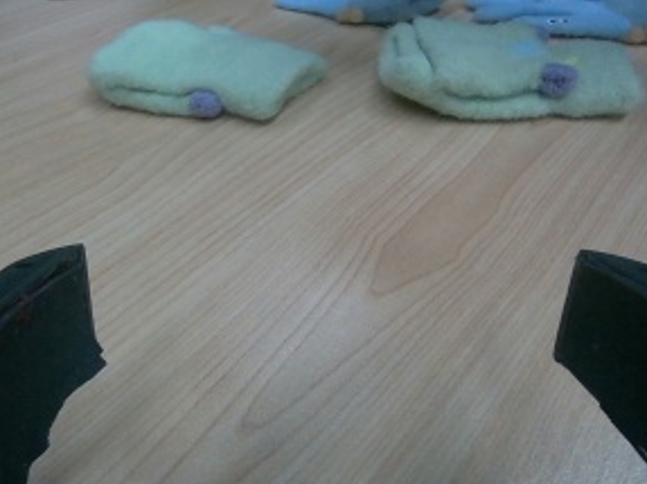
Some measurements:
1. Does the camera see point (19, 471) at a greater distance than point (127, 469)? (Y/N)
N
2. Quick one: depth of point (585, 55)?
The distance between the lens and point (585, 55) is 24.4 cm.
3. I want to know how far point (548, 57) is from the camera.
Seen from the camera, point (548, 57) lies at a depth of 23.8 cm.
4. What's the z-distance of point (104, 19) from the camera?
From the lens, point (104, 19) is about 35.0 cm away.
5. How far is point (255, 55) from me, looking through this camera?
Point (255, 55) has a depth from the camera of 25.1 cm.
